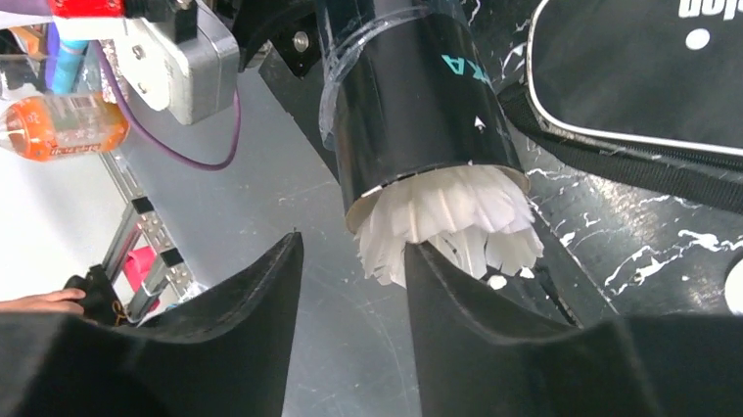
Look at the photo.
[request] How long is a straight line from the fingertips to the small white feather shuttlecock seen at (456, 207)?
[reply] 3.8 cm
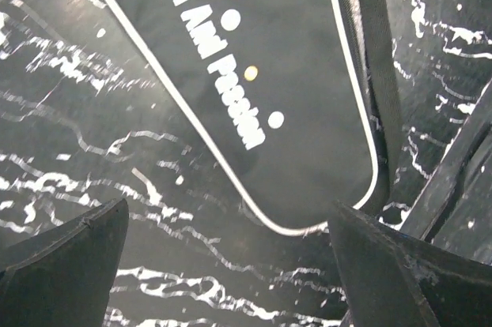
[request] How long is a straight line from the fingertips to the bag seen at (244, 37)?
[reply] 14.2 cm
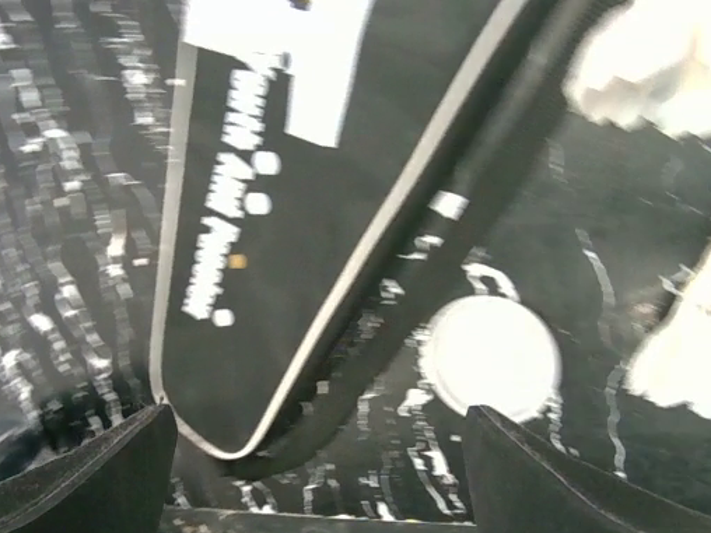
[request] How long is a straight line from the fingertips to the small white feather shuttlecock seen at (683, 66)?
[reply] 15.0 cm
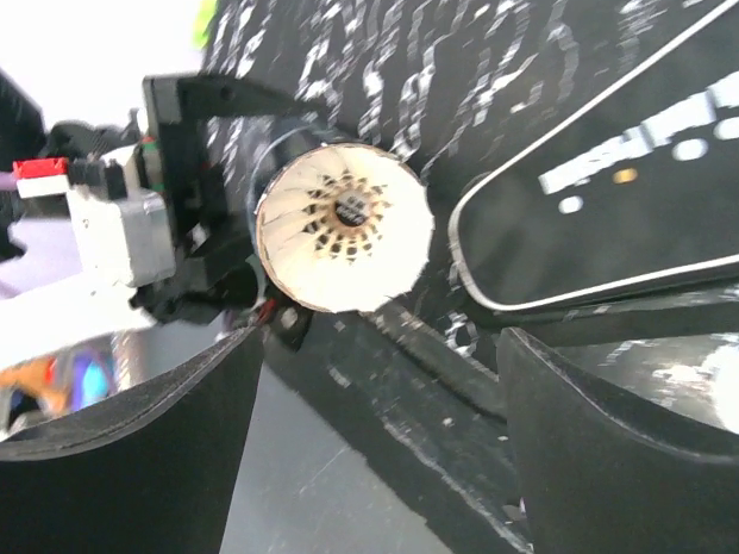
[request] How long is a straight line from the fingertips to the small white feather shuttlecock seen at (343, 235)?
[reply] 5.8 cm
